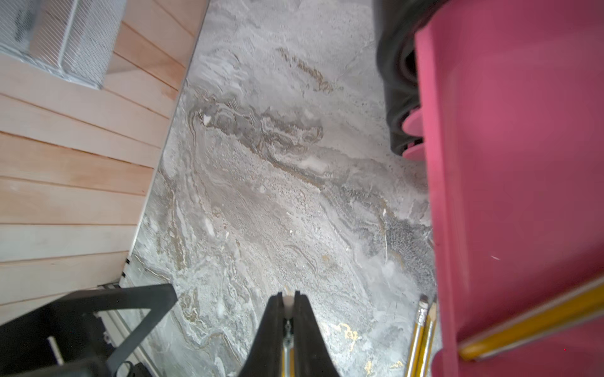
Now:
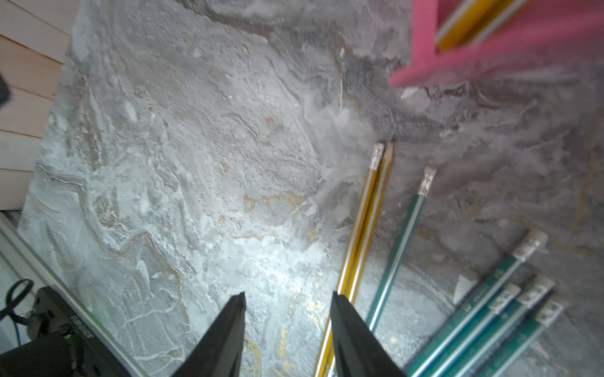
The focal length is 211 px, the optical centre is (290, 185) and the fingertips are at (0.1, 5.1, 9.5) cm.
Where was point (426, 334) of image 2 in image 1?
out of view
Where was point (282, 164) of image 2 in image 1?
[337, 298]
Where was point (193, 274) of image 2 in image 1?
out of view
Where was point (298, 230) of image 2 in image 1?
[356, 361]
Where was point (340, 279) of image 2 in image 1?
out of view
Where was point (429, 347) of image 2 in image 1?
out of view
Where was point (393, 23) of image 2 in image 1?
[427, 196]
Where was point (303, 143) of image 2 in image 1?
[355, 284]
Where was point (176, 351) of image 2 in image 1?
out of view
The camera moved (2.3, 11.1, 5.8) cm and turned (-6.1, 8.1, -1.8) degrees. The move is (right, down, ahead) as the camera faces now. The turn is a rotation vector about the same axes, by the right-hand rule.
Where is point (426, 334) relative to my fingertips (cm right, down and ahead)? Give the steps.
In image 1: out of view, so can't triangulate
Estimated depth ≈ 14.5 cm
Right of the camera ≈ 9.4 cm
Down from the camera ≈ 9.5 cm
Offset = (right, down, depth) - fingertips = (9.4, 9.5, 14.5) - (0.1, 5.1, 9.5) = (9.3, 4.4, 5.0) cm
Would the fingertips close on that exact spot? no
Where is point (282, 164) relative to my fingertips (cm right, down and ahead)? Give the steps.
In image 1: (337, 298)
Lens distortion: small, but non-square pixels can throw off triangulation
Estimated depth ≈ 19.3 cm
Right of the camera = (x - centre x) · depth / focal length = (282 - 290) · 19.3 / 211 = -0.7 cm
Down from the camera = (y - centre y) · depth / focal length = (164 - 185) · 19.3 / 211 = -1.9 cm
Offset = (right, down, depth) - fingertips = (-0.7, -1.9, 19.3) - (0.1, 5.1, 9.5) = (-0.8, -7.0, 9.8) cm
Would the fingertips close on that exact spot? no
